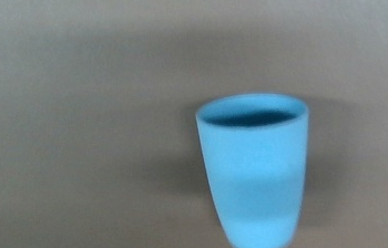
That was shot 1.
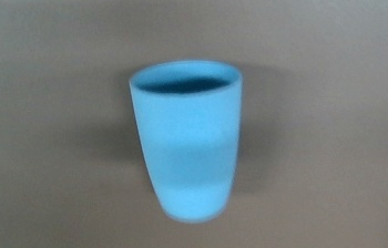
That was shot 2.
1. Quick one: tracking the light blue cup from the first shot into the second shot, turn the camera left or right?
Left.
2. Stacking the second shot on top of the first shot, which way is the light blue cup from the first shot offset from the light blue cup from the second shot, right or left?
Right.
